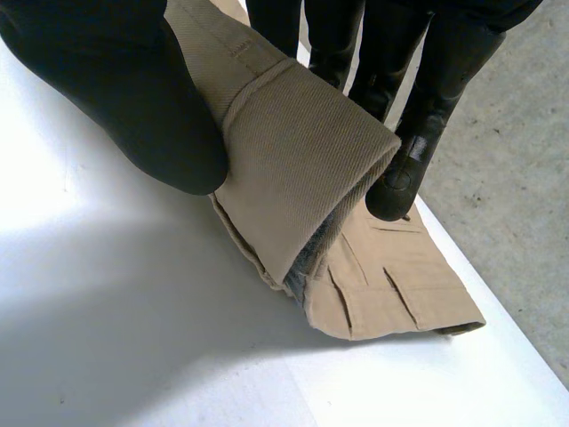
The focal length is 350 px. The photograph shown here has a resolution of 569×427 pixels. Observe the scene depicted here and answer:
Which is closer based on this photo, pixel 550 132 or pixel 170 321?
pixel 170 321

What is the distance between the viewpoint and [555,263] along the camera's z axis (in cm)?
54.7

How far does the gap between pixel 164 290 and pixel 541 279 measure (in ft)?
2.024

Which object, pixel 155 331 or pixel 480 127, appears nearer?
pixel 155 331

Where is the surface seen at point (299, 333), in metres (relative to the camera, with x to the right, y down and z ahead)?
(0.011, 0.073, 0.210)

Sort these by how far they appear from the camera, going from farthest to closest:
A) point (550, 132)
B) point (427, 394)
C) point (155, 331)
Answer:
1. point (550, 132)
2. point (427, 394)
3. point (155, 331)

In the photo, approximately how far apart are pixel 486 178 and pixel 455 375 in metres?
0.407

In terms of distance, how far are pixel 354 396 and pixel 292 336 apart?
0.052m

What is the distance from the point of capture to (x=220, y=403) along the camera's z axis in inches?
5.98

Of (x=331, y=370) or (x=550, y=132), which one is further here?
(x=550, y=132)

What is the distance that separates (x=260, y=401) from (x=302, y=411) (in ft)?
0.086

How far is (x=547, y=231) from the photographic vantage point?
55.2 centimetres

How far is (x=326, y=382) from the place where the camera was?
0.649ft

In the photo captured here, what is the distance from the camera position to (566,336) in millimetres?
542

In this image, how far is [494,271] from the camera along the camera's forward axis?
596mm

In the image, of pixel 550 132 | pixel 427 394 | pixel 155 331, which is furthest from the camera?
pixel 550 132

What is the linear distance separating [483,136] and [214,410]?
0.628 metres

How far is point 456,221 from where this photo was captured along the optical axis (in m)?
0.631

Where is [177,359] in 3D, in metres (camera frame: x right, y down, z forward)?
(-0.046, 0.066, 0.155)

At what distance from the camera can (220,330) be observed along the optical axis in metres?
0.177

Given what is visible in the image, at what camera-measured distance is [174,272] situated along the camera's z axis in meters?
0.184

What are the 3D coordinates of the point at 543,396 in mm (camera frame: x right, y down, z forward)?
(341, 241, 452)

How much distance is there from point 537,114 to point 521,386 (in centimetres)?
41.0
